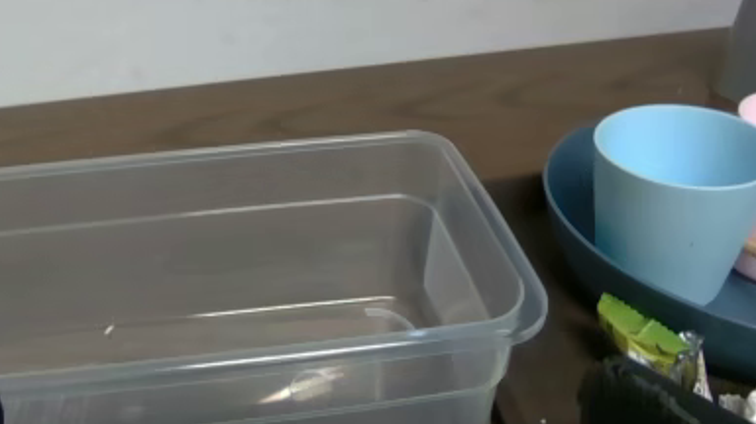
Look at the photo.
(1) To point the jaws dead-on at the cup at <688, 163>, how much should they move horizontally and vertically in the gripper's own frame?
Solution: right 205 millimeters; down 68 millimeters
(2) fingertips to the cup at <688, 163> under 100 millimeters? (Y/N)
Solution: N
